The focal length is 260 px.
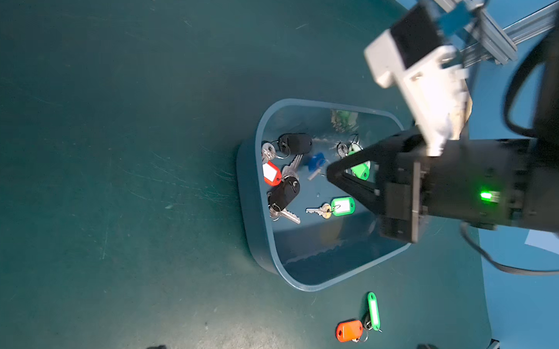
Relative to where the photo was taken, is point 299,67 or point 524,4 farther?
point 524,4

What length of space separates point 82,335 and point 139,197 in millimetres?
99

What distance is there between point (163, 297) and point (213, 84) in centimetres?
18.8

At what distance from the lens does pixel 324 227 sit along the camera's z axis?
32.2 cm

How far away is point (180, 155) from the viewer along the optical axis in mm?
238

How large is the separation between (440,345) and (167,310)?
1.661 ft

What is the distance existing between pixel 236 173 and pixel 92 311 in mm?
153

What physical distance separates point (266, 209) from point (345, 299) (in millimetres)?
204

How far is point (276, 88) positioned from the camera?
1.018ft

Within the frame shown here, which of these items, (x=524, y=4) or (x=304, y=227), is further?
(x=524, y=4)

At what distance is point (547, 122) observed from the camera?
0.430 feet

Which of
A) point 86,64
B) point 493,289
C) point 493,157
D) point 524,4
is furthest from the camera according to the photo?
point 493,289

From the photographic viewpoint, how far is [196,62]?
260 millimetres

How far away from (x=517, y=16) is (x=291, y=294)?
747 millimetres

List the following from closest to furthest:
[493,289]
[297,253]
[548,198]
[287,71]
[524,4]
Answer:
[548,198] → [297,253] → [287,71] → [524,4] → [493,289]

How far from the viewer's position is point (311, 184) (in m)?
0.319

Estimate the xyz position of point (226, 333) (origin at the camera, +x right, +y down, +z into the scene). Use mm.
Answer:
(-50, 141, 237)

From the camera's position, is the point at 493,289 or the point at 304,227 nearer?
the point at 304,227

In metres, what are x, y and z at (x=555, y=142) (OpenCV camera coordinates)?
(0.146, -0.016, 0.131)

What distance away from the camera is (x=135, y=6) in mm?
238

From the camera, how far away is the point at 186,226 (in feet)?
0.761

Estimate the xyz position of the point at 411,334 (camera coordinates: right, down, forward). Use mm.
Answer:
(222, 253, 404)

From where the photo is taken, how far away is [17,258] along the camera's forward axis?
0.172 m
